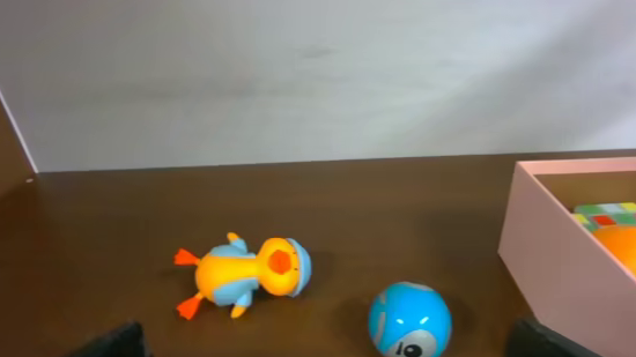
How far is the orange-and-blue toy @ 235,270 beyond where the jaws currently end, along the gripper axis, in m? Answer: It's 0.192 m.
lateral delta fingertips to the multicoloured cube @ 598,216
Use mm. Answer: Just about 238 mm to the right.
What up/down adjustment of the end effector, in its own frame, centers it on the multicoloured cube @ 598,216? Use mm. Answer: In the gripper's frame, the vertical correction needed to align with the multicoloured cube @ 598,216 is 82 mm down.
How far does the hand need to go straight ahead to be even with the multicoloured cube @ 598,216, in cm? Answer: About 22.3 cm, forward only.
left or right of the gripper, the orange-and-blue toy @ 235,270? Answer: From what I can see, left.
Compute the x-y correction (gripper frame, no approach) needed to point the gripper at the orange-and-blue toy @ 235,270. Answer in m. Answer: Move the gripper 0.081 m to the left and 0.118 m down.
